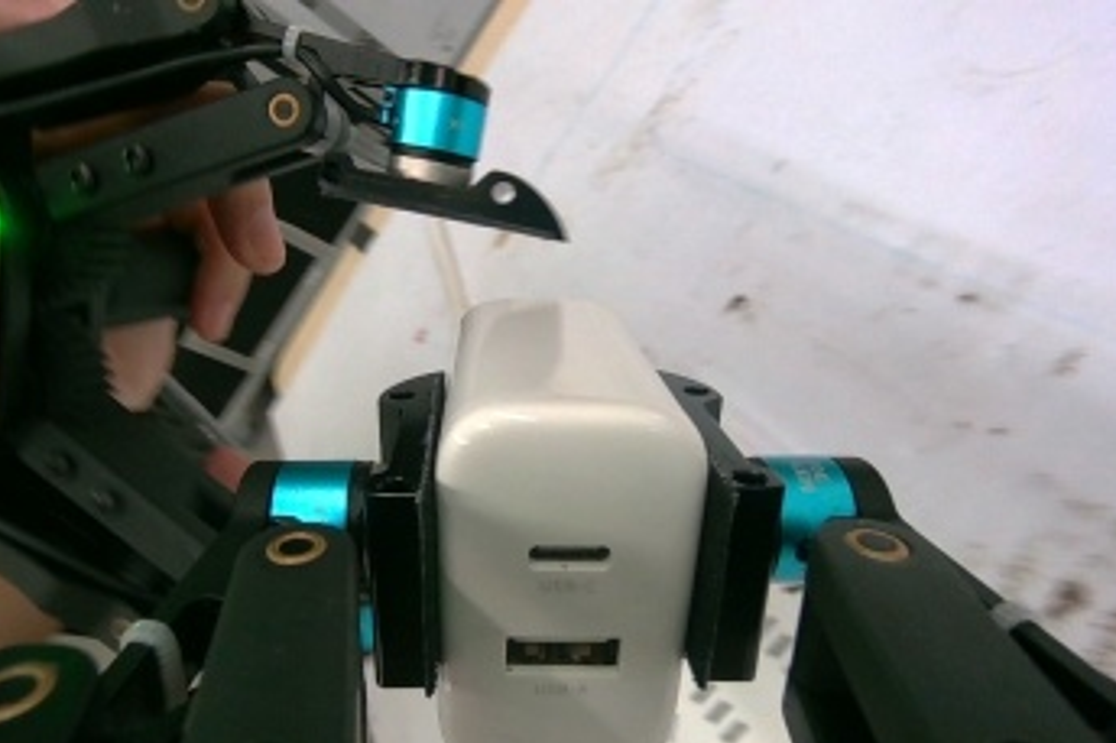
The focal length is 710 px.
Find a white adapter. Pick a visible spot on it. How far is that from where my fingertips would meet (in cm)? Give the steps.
Where the fingertips would meet: pixel (525, 429), depth ~ 11.2 cm
White adapter: pixel (572, 455), depth ~ 7.6 cm
Ahead = object depth - fingertip depth = 7.6 - 11.2 = -3.6 cm
Right of the fingertips ~ 0.2 cm
Down from the fingertips ~ 0.1 cm
Total distance = sqrt(ahead**2 + right**2 + down**2) = sqrt((-3.6)**2 + 0.2**2 + 0.1**2) = 3.6 cm
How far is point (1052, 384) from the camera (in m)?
0.182
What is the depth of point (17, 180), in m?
0.125
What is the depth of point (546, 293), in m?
0.351
